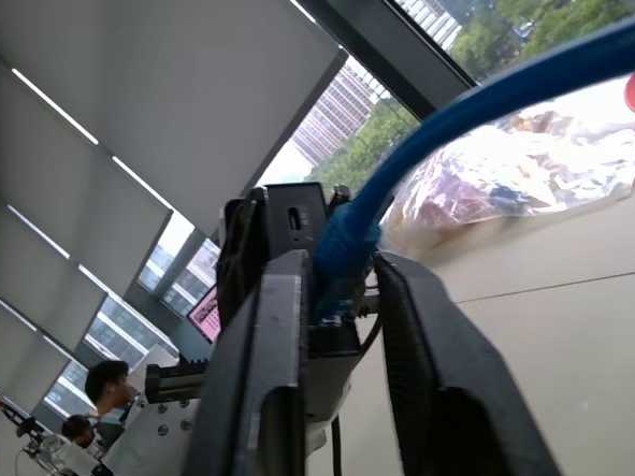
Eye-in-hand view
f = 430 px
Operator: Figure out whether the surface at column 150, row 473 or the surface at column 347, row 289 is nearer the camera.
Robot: the surface at column 347, row 289
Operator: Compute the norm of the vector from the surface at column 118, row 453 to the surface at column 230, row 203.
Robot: 153 mm
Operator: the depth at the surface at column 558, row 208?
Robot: 431 mm
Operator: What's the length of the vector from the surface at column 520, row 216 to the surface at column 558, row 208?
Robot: 54 mm
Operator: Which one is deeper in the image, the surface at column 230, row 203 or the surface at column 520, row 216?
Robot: the surface at column 520, row 216
